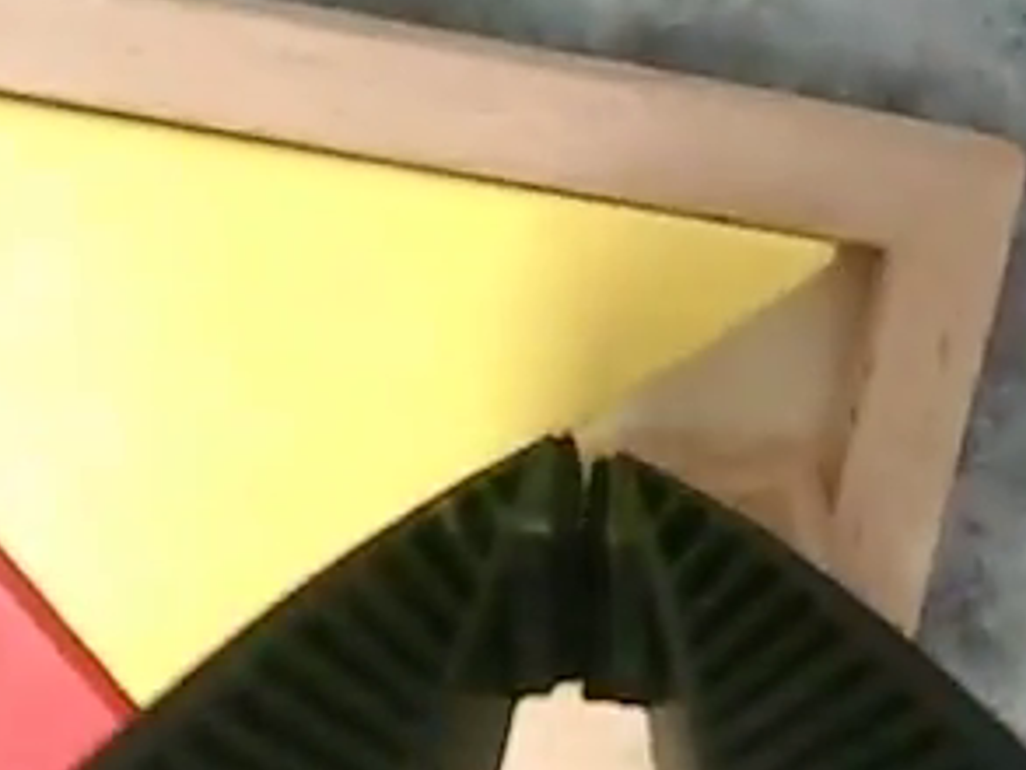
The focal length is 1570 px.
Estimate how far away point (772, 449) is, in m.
0.136
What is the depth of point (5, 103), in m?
0.125
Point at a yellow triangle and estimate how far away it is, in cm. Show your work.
Position in the image: (187, 358)
Endpoints: (113, 672), (207, 138)
Size in the image = √((207 - 113)² + (672 - 138)²) = 542 px
Actual size ≈ 4.8 cm
Depth = focal length × actual size / size in the image = 1570 × 4.8 / 542 = 13.9 cm
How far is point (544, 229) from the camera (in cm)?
12.8
